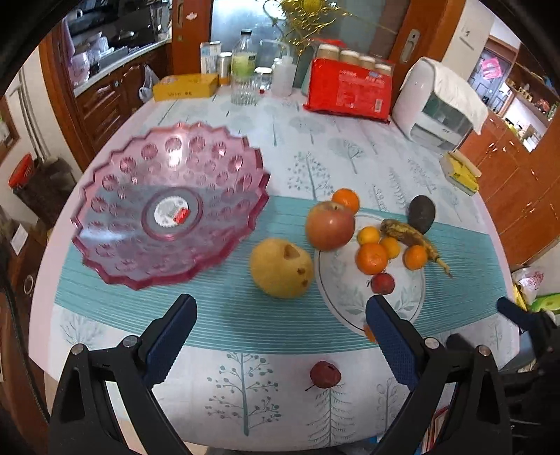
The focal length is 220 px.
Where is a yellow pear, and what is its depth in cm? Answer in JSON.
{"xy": [280, 267], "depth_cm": 21.3}
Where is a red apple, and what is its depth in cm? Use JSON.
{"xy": [330, 225], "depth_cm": 25.9}
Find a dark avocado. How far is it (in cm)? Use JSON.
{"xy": [422, 214], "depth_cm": 31.9}
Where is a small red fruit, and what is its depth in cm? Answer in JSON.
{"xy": [382, 282], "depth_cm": 25.9}
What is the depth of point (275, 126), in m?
0.439
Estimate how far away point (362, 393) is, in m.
0.202
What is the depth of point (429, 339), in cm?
6.5
